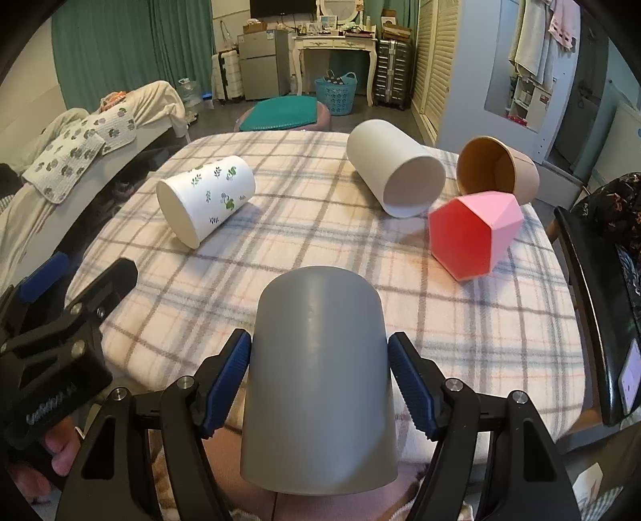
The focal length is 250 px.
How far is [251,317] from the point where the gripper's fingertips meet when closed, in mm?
67

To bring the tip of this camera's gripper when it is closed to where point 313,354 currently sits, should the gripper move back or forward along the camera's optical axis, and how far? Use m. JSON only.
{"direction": "back", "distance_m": 0.037}

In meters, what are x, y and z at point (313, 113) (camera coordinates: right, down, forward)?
(-0.018, -0.394, 0.537)

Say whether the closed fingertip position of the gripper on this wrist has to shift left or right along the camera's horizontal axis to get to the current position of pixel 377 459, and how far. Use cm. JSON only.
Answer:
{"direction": "right", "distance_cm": 2.0}

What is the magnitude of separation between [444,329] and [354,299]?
9.5cm

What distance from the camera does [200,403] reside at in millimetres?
64

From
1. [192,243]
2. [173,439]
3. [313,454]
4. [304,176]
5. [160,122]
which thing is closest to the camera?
[173,439]

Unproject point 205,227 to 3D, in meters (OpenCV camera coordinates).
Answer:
(-0.097, -0.036, 0.192)

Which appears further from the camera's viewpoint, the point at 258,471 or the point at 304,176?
the point at 304,176

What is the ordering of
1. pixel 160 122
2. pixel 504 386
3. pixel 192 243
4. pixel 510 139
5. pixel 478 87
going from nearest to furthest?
pixel 504 386 → pixel 192 243 → pixel 478 87 → pixel 510 139 → pixel 160 122

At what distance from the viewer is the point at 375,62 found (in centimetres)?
155.8

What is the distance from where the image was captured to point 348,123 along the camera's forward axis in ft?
5.318

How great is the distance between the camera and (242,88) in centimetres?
204.0

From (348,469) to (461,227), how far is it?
16.9 cm

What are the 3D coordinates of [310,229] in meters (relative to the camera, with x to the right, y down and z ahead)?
(-0.009, -0.037, 0.223)

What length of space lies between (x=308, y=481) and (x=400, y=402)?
0.311 ft

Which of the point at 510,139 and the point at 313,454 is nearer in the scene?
the point at 313,454

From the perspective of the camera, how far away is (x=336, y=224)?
22.6cm

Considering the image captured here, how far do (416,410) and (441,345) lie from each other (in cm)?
9.6

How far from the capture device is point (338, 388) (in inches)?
3.32

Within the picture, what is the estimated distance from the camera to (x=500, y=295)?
0.175 metres

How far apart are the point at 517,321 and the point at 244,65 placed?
2.816 m

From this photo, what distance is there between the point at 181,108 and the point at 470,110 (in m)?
1.705

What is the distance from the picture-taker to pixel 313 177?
0.274 meters

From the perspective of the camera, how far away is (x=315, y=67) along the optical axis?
6.232 ft

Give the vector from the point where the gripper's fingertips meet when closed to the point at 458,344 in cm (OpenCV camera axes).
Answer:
(9.9, 1.8, 2.4)
